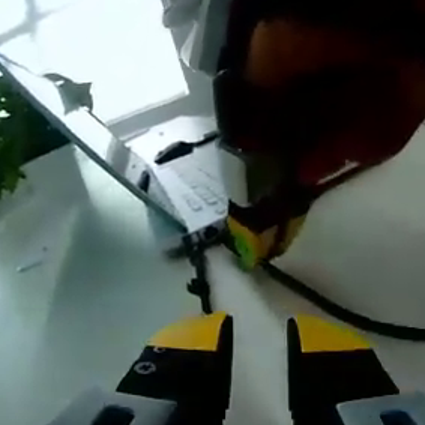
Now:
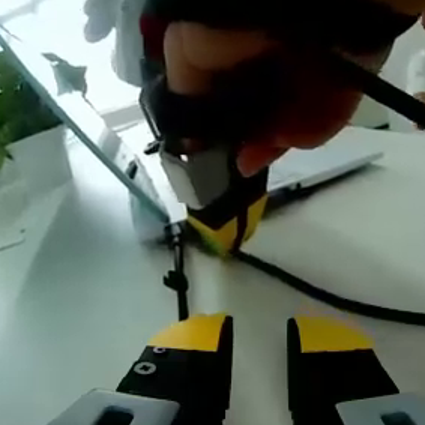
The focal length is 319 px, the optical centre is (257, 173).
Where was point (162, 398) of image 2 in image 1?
on the gripper
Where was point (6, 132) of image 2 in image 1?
[17, 154]
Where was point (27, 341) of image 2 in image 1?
[62, 356]
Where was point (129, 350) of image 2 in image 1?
hidden
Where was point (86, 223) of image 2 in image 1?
[105, 237]
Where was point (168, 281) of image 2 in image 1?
[192, 288]
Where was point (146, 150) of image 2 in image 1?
[157, 160]
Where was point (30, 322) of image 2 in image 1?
[63, 337]
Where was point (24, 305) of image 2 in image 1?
[55, 322]
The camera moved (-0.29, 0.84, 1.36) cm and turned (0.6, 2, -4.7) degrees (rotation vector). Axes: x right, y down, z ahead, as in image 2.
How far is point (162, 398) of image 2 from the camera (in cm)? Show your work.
Same point in image 1: it moves with the camera, so can't triangulate
Depth ≈ 5.7 cm
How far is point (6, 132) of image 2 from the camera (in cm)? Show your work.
Same point in image 1: (17, 154)
Lens distortion: too large to triangulate
Depth ≈ 56.8 cm
